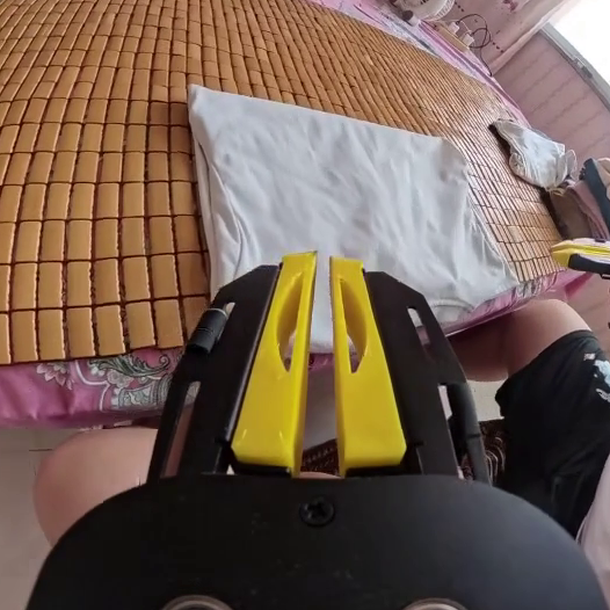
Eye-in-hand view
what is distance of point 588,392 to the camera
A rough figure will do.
Seen from the camera, point 588,392 lies at a depth of 0.31 meters.

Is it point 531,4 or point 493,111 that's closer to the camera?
Checking point 531,4 against point 493,111, the one with less depth is point 493,111.

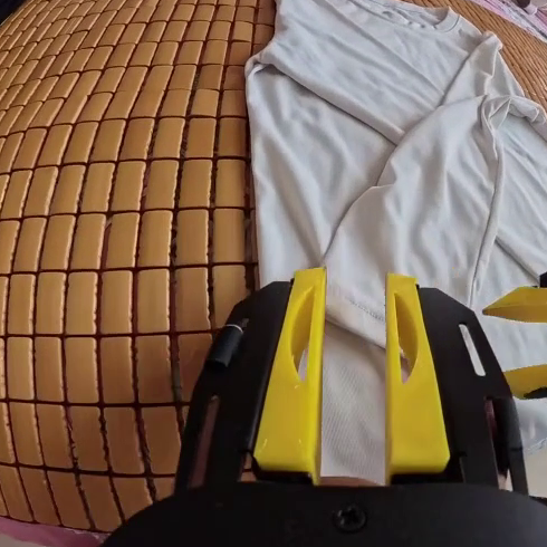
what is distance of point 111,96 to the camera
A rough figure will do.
Seen from the camera, point 111,96 lies at a depth of 0.22 meters.

